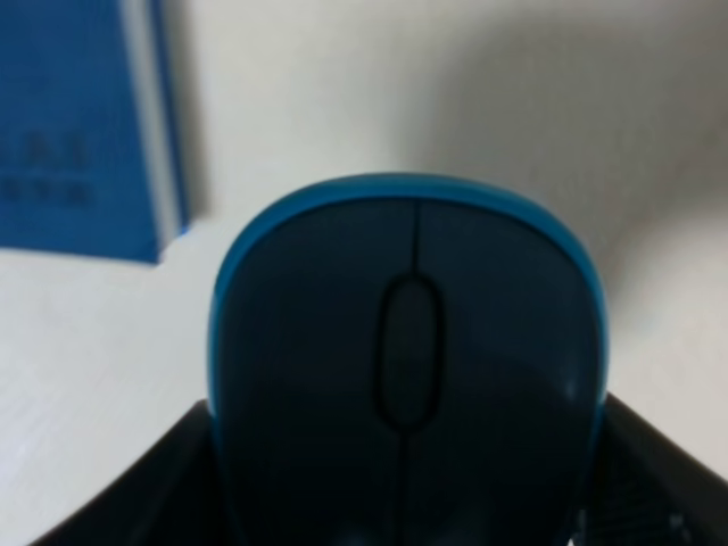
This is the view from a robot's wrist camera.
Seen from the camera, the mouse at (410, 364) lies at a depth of 97 millimeters.
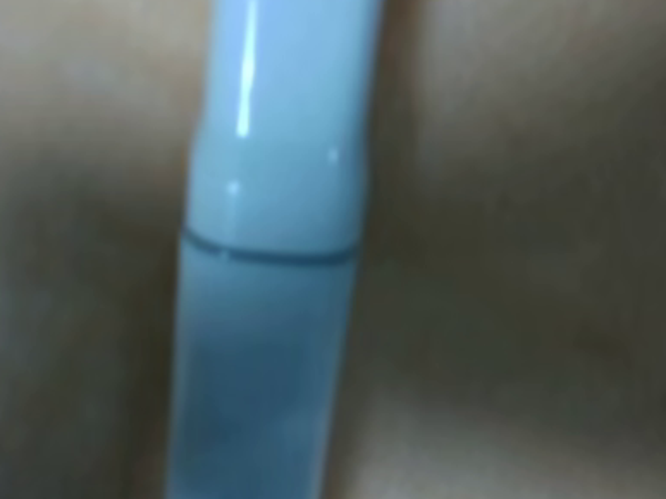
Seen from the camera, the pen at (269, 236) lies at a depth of 102 millimeters.
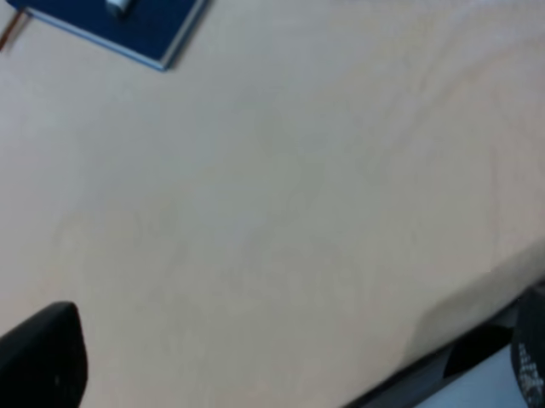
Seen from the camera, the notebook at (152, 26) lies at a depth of 439 millimeters.
